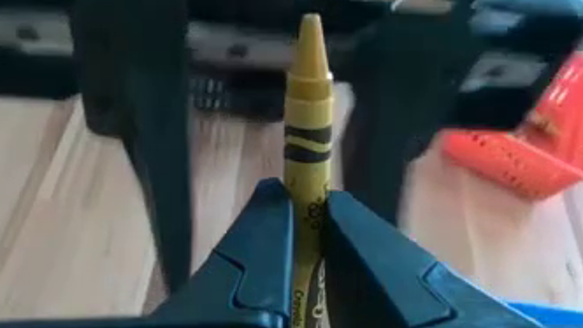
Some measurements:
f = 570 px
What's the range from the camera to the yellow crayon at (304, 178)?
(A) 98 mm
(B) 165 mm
(A) 98 mm

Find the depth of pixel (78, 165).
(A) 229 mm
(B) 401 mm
(B) 401 mm

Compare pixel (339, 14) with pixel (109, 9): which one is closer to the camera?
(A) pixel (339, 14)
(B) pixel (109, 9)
(B) pixel (109, 9)

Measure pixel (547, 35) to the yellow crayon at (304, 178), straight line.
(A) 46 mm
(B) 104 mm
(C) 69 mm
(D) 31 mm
(B) 104 mm

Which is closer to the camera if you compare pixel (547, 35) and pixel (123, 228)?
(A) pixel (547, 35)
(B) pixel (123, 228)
(A) pixel (547, 35)

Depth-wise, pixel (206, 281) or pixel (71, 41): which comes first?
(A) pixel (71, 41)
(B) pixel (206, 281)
(B) pixel (206, 281)

